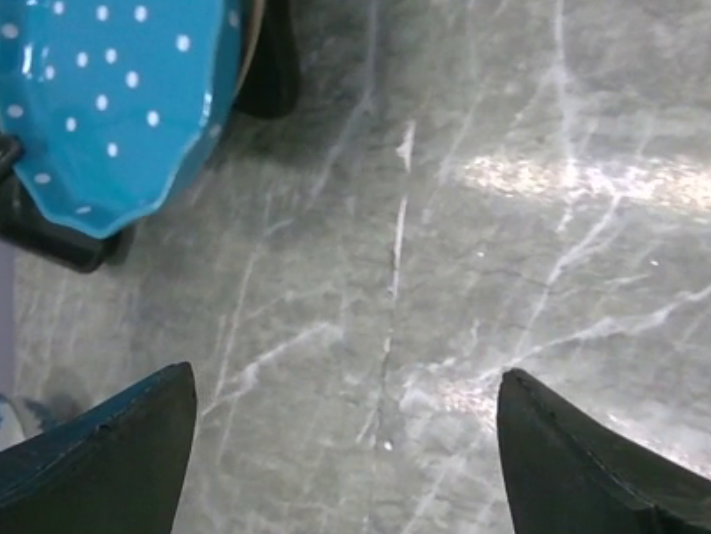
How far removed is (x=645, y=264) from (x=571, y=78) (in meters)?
0.09

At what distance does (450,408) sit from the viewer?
0.35 m

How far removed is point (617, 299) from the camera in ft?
0.95

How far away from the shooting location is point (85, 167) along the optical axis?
407mm

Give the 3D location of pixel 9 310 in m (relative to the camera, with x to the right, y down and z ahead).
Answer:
(-0.376, 0.047, 0.749)

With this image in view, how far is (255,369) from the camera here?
0.45m

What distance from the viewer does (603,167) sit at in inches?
11.49

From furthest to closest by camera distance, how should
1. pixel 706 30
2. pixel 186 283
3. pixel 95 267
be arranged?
pixel 95 267
pixel 186 283
pixel 706 30

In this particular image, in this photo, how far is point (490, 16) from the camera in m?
0.33

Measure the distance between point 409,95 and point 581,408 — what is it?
0.583 ft

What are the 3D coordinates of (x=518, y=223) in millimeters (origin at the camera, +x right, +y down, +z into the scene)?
(76, -20, 320)

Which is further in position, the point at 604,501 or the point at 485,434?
the point at 485,434

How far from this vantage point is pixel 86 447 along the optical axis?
9.6 centimetres

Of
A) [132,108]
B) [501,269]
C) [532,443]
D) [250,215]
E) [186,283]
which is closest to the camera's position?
[532,443]

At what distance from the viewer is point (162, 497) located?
12.3 cm

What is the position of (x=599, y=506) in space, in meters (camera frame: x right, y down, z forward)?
(0.029, 0.028, 0.079)

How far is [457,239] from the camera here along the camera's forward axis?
1.124 feet

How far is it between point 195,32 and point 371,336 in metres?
0.18

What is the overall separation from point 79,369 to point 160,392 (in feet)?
1.81

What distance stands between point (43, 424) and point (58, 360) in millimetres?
74

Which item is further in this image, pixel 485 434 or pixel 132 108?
pixel 132 108

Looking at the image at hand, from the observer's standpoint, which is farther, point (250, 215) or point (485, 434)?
point (250, 215)

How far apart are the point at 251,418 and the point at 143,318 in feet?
0.48
